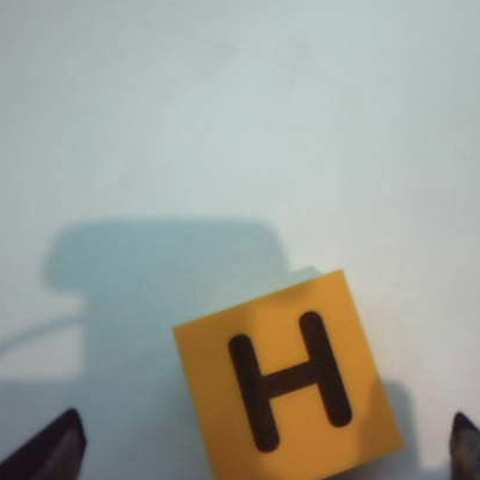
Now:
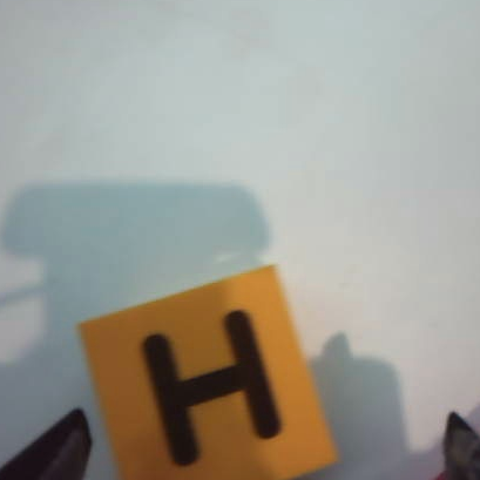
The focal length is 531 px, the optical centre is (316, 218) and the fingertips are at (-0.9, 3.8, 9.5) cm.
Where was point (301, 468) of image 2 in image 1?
[371, 453]
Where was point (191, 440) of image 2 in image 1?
[274, 429]
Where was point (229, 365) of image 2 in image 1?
[304, 361]
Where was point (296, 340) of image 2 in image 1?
[363, 337]
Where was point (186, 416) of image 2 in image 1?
[268, 407]
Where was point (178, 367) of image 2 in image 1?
[260, 364]
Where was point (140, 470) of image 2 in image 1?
[228, 458]
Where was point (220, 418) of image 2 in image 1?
[297, 409]
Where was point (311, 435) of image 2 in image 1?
[379, 423]
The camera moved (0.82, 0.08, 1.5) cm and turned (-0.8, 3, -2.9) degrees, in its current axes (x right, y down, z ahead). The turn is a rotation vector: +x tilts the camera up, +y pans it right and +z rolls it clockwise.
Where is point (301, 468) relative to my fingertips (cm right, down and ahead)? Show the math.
Same point in image 1: (371, 453)
Lens distortion: small
Corrected for the turn = (371, 453) rotated by (0.8, -3, 2.9) degrees = (331, 445)
Disparity in x = 331 − 301 = 30 px
Pixels from centre = 331 − 316 = 15 px
Depth = (focal length × move right − pixels from centre × move ahead) / disparity = (531 × 0.82 − 15 × 1.5) / 30 = (435.42 − 22.5) / 30 = 412.92 / 30 = 13.8 cm
Right of the camera = (x − centre x) × depth / focal length = (301 − 316) × 13.8 / 531 = -0.4 cm
Down from the camera = (y − centre y) × depth / focal length = (468 − 218) × 13.8 / 531 = 6.5 cm
Offset = (right, down, depth) − fingertips = (-0.4, 6.5, 13.8) − (-0.9, 3.8, 9.5) = (0.5, 2.7, 4.3) cm
Would the fingertips close on that exact spot? no
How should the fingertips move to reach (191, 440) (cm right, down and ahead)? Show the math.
Same point in image 1: (274, 429)
Lens distortion: small
Corrected for the turn = (274, 429) rotated by (0.8, -3, 2.9) degrees = (236, 419)
Disparity in x = 236 − 191 = 45 px
Pixels from centre = 236 − 316 = -80 px
Depth = (focal length × move right − pixels from centre × move ahead) / disparity = (531 × 0.82 − (-80) × 1.5) / 45 = (435.42 − (-120)) / 45 = 555.42 / 45 = 12.3 cm
Right of the camera = (x − centre x) × depth / focal length = (191 − 316) × 12.3 / 531 = -2.9 cm
Down from the camera = (y − centre y) × depth / focal length = (440 − 218) × 12.3 / 531 = 5.1 cm
Offset = (right, down, depth) − fingertips = (-2.9, 5.1, 12.3) − (-0.9, 3.8, 9.5) = (-2.0, 1.3, 2.8) cm
Would the fingertips close on that exact spot? no
